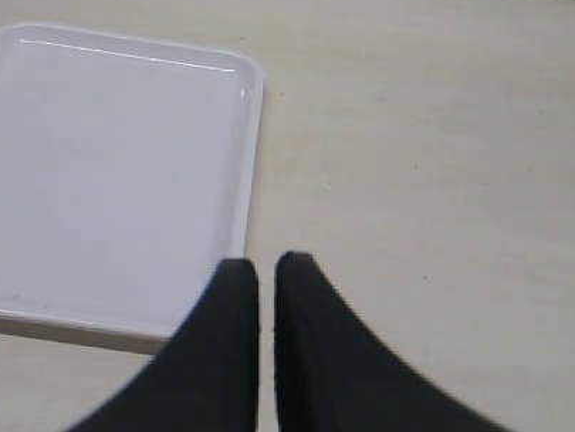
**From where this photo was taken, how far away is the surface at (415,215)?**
The depth is 42.3 cm.

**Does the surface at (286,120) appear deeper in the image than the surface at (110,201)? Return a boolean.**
True

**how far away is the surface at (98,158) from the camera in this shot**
Maybe 41.5 cm.

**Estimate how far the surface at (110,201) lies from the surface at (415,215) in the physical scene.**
17.8 cm

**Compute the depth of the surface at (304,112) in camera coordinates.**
It's about 48.6 cm away.

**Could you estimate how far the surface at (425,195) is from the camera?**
Maybe 43.9 cm.

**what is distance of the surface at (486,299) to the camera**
About 38.4 cm from the camera.

